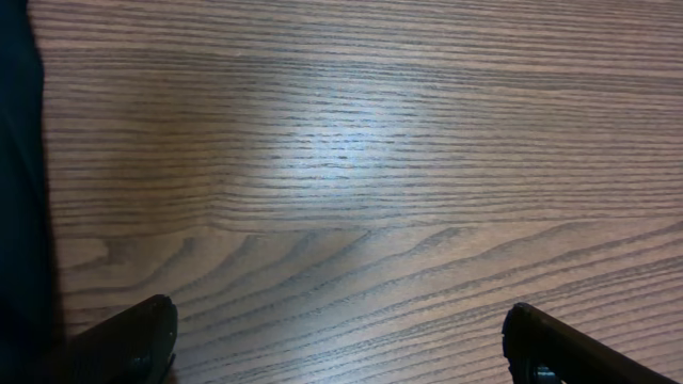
How much more must the gripper move forward for its fingers to be level with the large black garment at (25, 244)? Use a full sentence. Along the tool axis, the large black garment sits beyond the tool tip by 5.3 cm.
Is the large black garment sitting left or right of the fingertips? Use a full sentence. The lateral correction needed for the large black garment is to the left.
